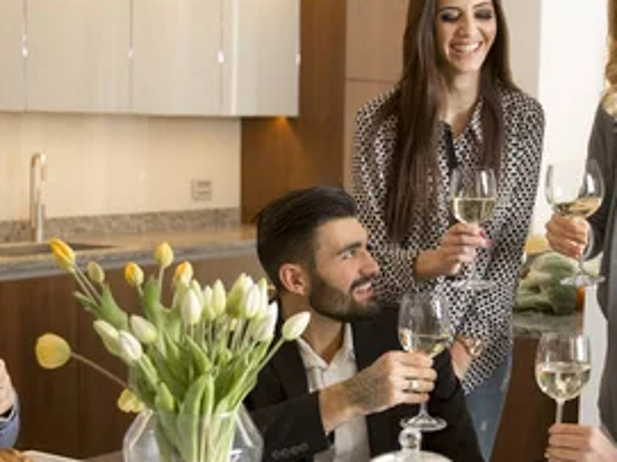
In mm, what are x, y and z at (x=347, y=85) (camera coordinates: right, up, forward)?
(161, 608, 5849)

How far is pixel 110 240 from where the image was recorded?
561 centimetres

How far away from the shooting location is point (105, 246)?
5147 millimetres

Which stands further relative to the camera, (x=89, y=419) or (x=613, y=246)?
(x=89, y=419)

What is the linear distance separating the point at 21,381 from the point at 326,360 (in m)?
2.23

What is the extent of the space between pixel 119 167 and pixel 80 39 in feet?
2.47

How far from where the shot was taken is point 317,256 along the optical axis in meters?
2.41

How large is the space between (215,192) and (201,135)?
0.26m

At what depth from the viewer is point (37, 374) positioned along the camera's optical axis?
4.54 m

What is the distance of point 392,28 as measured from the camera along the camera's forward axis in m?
6.05

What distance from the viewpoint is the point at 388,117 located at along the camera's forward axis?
2991 mm

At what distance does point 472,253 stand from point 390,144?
1.26 ft

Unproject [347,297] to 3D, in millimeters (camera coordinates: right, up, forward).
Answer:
(67, -115, 2418)

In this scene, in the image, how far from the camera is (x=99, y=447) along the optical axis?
4.81 metres

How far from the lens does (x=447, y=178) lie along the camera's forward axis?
2.98 m

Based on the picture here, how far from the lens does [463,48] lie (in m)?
2.91

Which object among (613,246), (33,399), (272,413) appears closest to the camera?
(272,413)

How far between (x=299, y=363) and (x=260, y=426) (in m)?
0.28

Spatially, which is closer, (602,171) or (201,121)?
(602,171)

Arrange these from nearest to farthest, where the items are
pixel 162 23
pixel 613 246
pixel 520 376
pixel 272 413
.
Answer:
pixel 272 413 < pixel 613 246 < pixel 520 376 < pixel 162 23

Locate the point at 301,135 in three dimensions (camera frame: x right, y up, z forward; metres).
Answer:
(-0.03, 0.41, 6.01)

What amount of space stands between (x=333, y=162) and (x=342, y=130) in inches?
5.6
